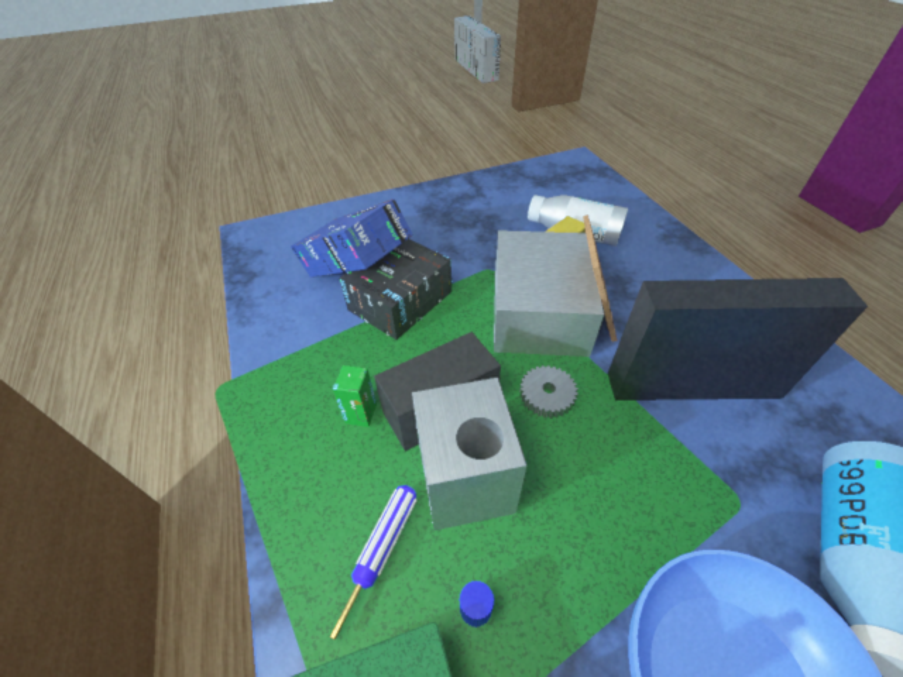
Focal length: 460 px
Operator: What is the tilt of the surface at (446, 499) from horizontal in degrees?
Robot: About 90°
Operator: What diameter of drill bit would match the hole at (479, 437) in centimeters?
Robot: About 3.0 centimetres
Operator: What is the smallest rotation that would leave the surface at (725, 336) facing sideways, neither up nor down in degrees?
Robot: About 0°
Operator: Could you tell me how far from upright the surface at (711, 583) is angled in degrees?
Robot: About 45°
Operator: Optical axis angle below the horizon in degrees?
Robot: About 48°
